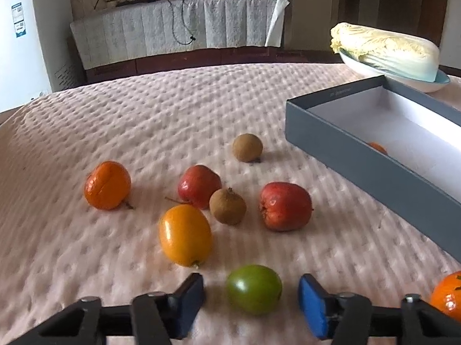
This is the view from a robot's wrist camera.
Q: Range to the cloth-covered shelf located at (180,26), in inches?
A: 55.0 inches
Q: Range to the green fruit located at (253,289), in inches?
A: 5.8 inches
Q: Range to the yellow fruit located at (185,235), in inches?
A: 6.6 inches
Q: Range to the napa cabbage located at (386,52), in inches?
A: 16.1 inches
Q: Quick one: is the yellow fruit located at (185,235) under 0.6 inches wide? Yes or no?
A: no
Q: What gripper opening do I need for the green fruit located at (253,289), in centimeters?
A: 3.0 centimeters
